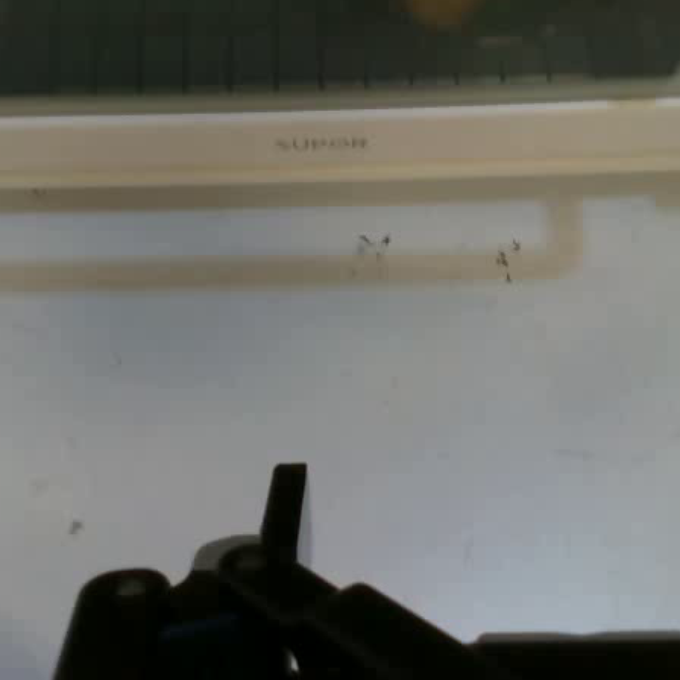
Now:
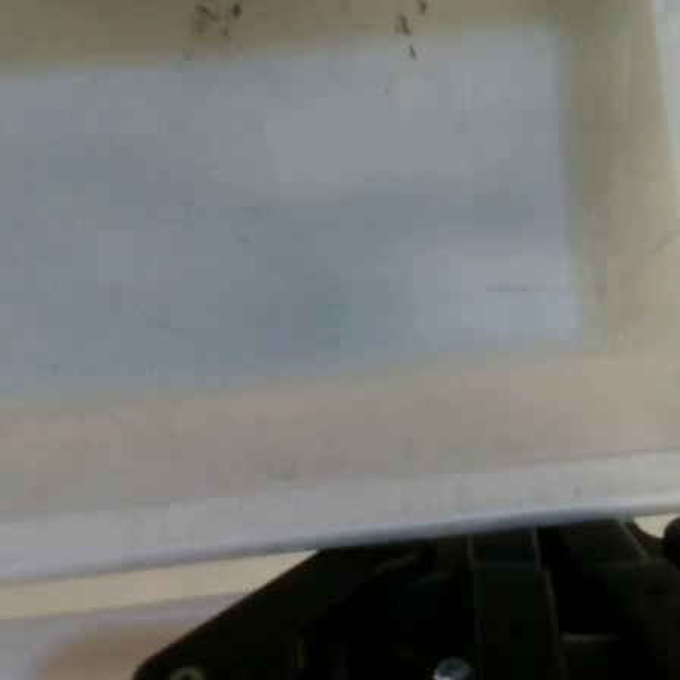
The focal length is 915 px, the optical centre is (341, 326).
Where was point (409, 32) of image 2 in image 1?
[506, 264]
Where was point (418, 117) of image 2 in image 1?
[513, 321]
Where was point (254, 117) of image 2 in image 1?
[399, 313]
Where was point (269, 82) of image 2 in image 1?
[410, 289]
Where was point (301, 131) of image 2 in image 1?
[431, 325]
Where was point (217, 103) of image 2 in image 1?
[374, 301]
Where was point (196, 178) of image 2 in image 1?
[357, 352]
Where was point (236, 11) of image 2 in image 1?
[386, 241]
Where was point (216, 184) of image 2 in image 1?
[370, 358]
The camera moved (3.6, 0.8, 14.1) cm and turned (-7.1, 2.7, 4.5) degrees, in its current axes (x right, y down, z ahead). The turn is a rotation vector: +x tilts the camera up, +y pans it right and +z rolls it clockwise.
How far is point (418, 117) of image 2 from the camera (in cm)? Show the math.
Same point in image 1: (513, 321)
Lens distortion: small
With the camera's turn undone = (513, 321) rotated by (7.1, -2.7, -4.5) degrees = (465, 196)
Shift in y = 196 - 117 = 79 px
Pixels from centre = 196 - 326 = -130 px
Depth = (focal length * move down - pixels from centre * move ahead) / shift = (915 * 0.8 - (-130) * 14.1) / 79 = (732 - (-1833)) / 79 = 2565 / 79 = 32.5 cm
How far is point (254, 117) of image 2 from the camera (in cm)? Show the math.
Same point in image 1: (399, 313)
Lens distortion: small
With the camera's turn undone = (399, 313) rotated by (7.1, -2.7, -4.5) degrees = (350, 196)
Shift in x = 350 - 254 = 96 px
Pixels from centre = 350 - 341 = 9 px
Depth = (focal length * move right - pixels from centre * move ahead) / shift = (915 * 3.6 - 9 * 14.1) / 96 = (3294 - 126.9) / 96 = 3167.1 / 96 = 33.0 cm
